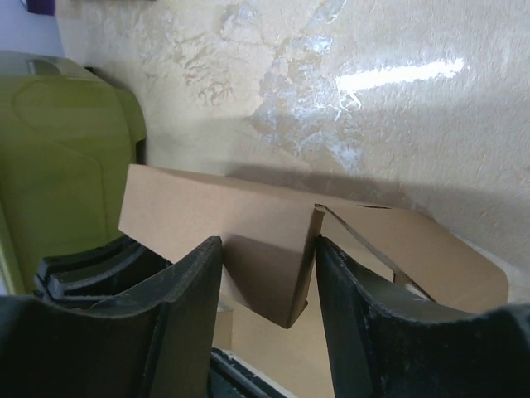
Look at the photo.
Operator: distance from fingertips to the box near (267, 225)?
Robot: The fingertips are 0.7 in from the box near (267, 225).
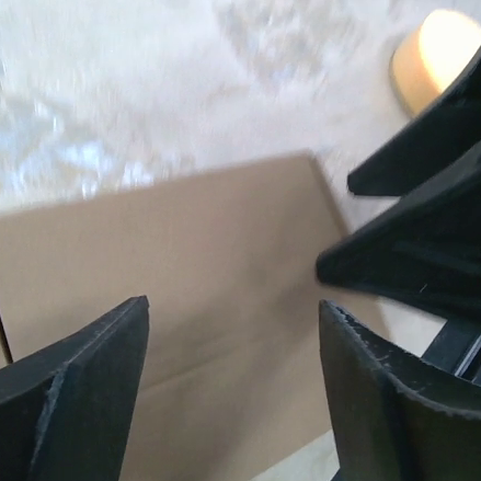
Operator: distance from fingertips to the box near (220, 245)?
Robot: The fingertips are 2.5 in from the box near (220, 245).
